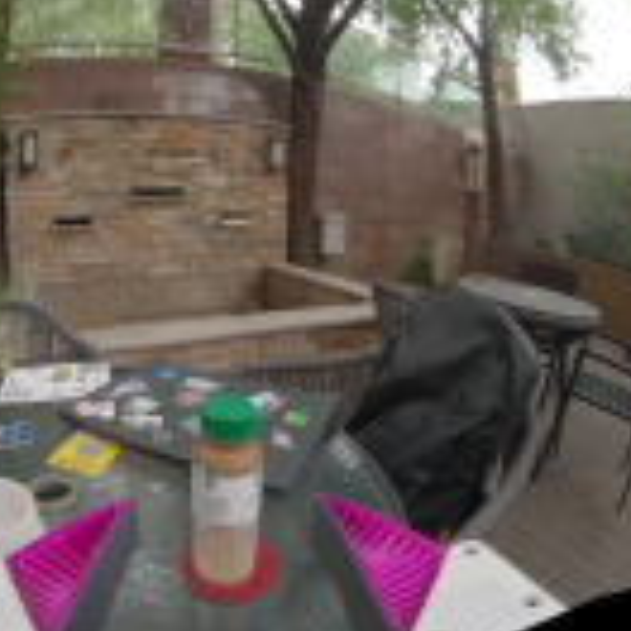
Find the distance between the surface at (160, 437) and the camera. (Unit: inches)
21.4
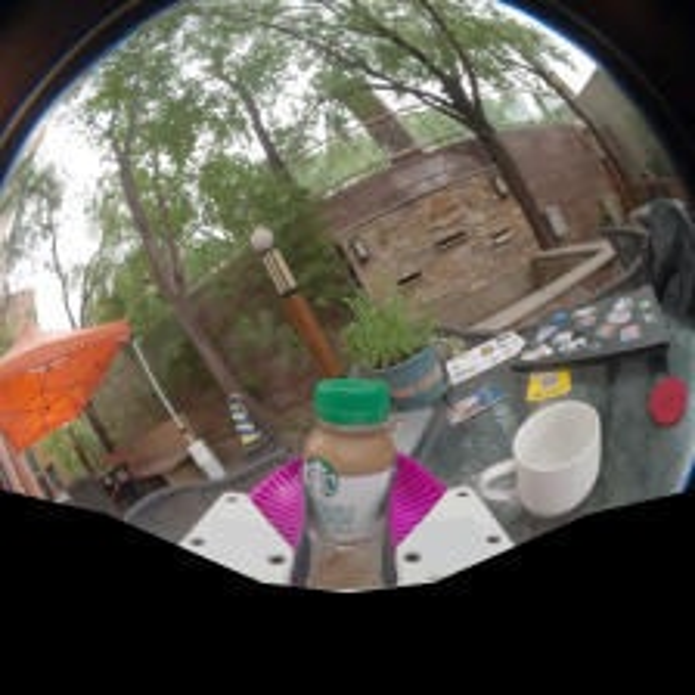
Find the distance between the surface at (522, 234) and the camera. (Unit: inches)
120.8
